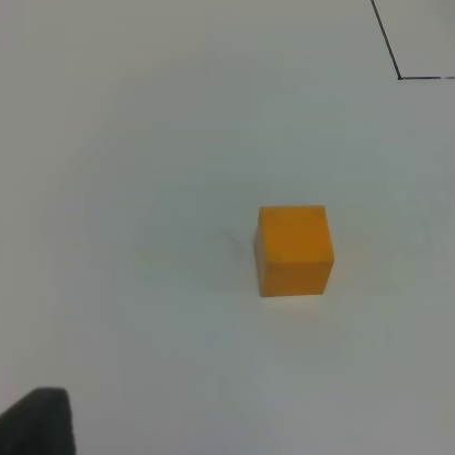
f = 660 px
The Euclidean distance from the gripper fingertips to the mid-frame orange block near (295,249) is 24.0 centimetres.
